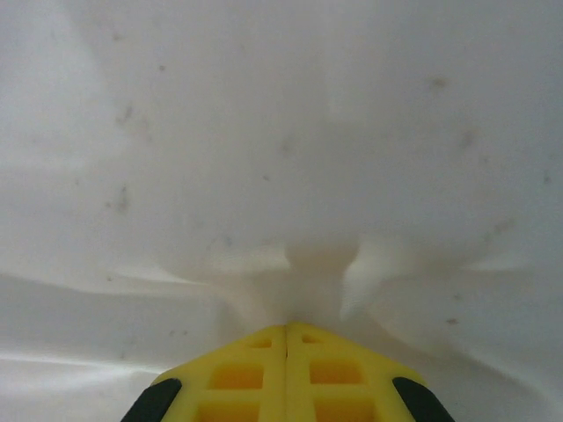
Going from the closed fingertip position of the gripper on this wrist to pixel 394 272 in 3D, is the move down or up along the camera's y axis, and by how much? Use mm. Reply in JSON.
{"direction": "up", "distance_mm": 20}

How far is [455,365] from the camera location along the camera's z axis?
0.085m

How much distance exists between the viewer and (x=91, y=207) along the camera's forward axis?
106 millimetres

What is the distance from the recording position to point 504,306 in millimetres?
80

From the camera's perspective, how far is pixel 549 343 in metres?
0.079

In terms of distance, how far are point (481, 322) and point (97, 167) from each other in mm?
113

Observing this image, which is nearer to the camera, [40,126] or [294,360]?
[294,360]

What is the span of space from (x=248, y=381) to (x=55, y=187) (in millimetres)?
86

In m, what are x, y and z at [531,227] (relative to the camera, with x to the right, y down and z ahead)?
(0.056, 0.004, 0.076)

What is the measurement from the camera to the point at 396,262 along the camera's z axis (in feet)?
0.279

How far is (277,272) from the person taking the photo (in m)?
0.094

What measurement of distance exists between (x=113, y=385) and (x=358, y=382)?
89 millimetres

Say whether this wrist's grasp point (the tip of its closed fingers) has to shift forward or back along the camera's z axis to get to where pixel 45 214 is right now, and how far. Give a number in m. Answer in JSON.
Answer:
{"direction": "forward", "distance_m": 0.018}

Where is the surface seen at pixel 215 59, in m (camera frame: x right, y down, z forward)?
(-0.017, -0.039, 0.088)

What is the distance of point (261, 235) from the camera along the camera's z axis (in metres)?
0.093

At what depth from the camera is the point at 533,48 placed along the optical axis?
7.1 cm

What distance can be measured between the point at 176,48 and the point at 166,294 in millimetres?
70

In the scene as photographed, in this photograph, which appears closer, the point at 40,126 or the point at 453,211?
the point at 453,211

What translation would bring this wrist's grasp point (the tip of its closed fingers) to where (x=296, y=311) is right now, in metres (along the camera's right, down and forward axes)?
(0.003, -0.008, 0.001)

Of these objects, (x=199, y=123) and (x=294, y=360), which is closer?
(x=294, y=360)

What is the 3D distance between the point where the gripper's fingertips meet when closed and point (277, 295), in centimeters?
1.2

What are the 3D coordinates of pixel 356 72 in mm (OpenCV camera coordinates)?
(17, -33, 80)

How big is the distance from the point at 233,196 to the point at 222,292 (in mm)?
28

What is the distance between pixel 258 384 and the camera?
0.237 feet

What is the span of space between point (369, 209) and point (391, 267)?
1.6 centimetres
